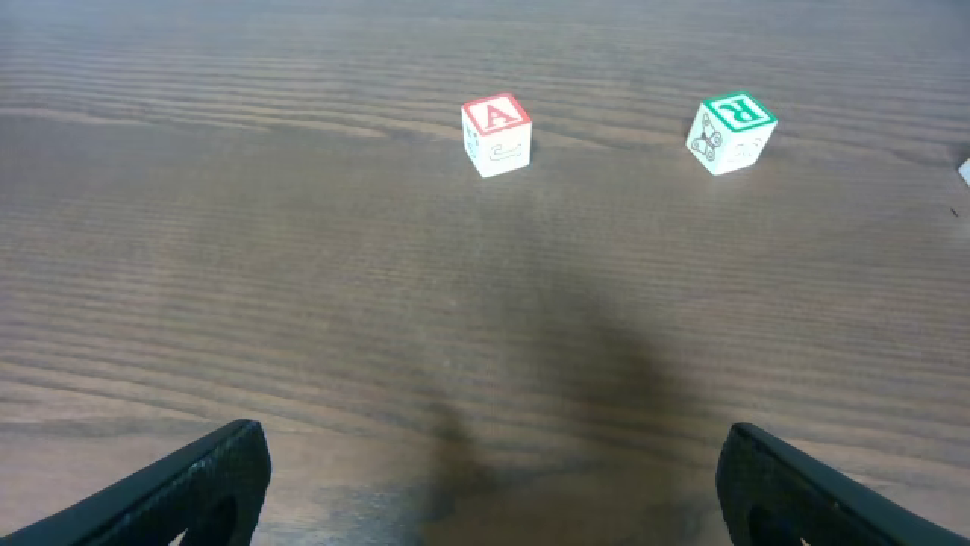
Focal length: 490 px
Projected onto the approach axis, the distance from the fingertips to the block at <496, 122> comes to 8 in.
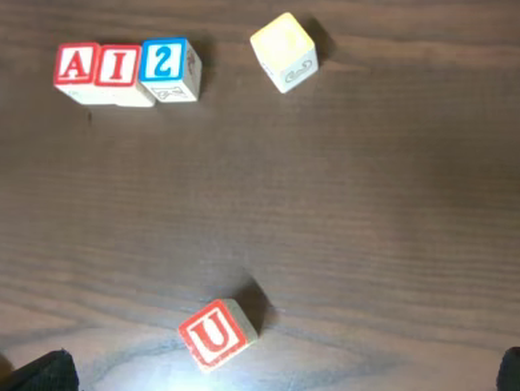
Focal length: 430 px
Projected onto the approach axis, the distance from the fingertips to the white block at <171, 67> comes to 8 in.
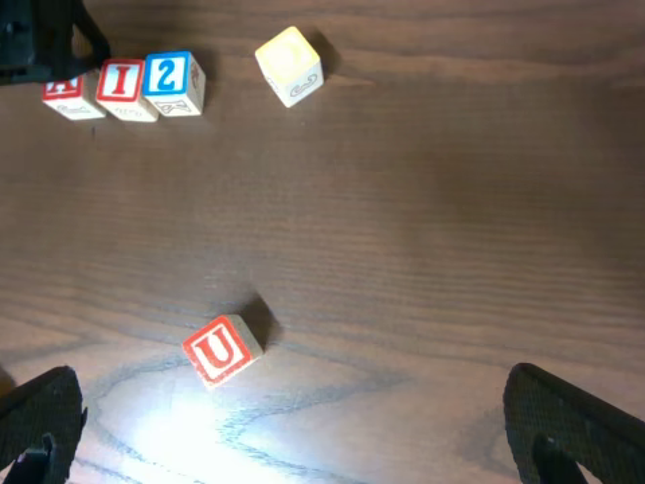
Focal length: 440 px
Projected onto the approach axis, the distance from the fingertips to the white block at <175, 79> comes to 8 in.
